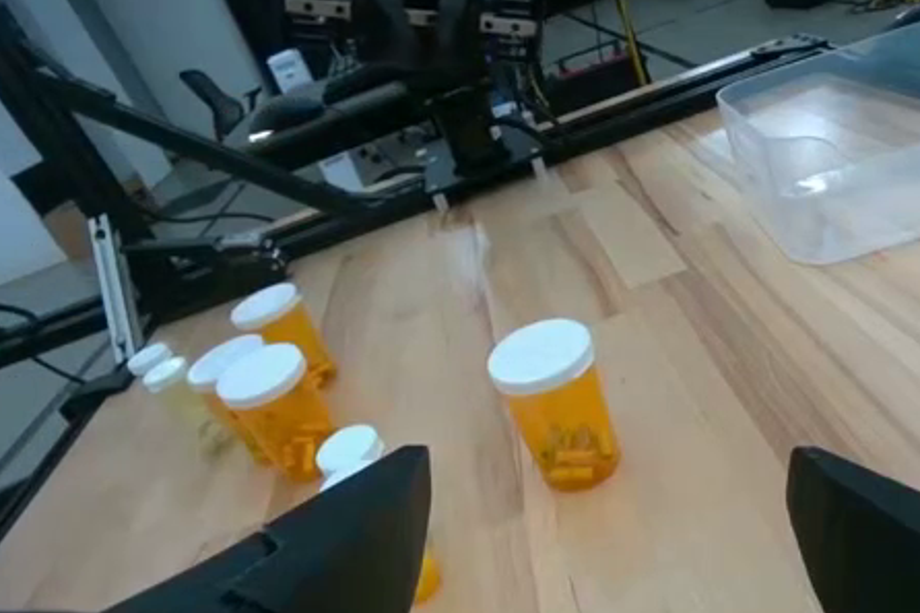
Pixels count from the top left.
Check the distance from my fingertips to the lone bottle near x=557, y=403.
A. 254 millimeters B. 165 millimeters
B
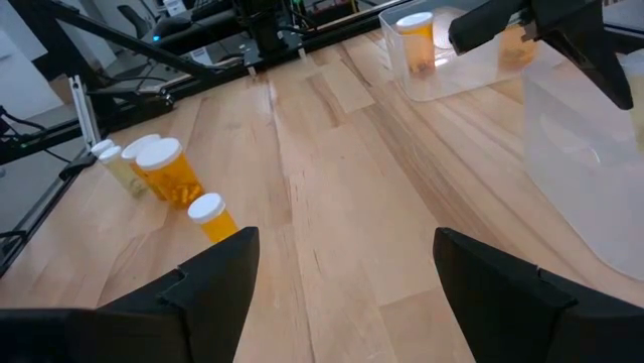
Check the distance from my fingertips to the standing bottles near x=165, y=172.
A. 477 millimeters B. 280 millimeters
B
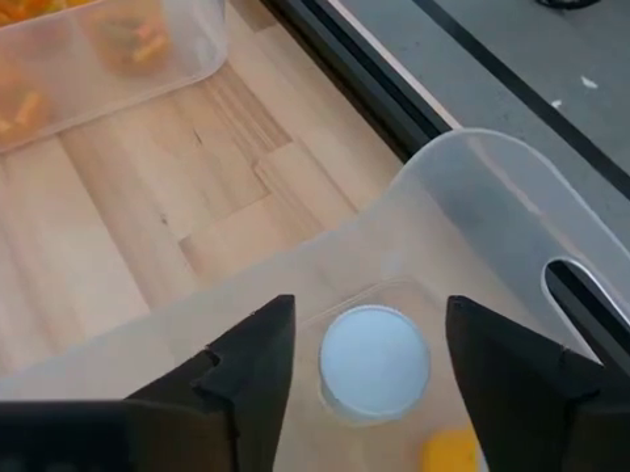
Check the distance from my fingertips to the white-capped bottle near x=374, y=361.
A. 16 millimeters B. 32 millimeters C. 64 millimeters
A
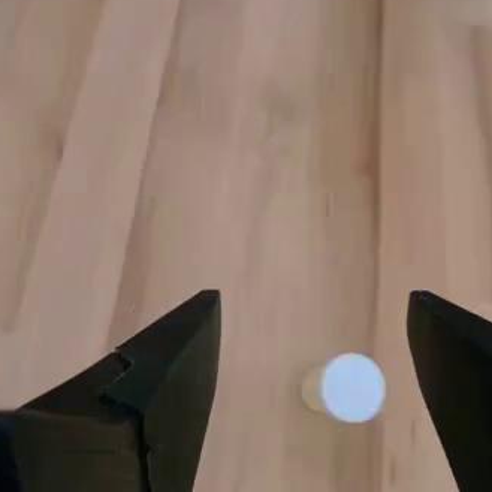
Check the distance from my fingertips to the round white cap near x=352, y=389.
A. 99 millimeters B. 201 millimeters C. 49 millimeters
A
